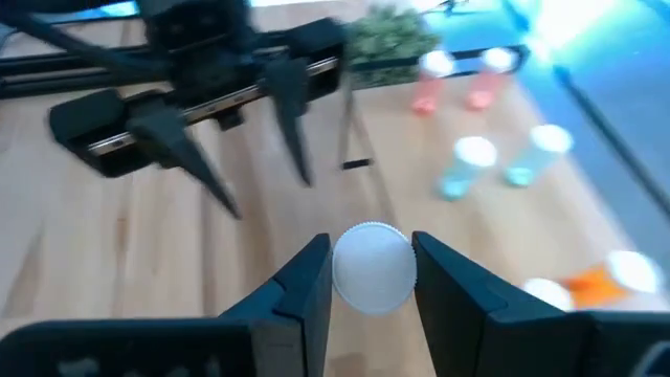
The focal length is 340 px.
Q1. i need the depth for pixel 586,205
A1. around 317 mm

Q2. Straight-line distance, pixel 598,182 to pixel 184,209?
A2. around 1777 mm

Q3. Let me know the depth of pixel 598,182.
A3. around 1549 mm

Q4. How far from the camera would you say pixel 202,296 is?
A4. around 395 mm

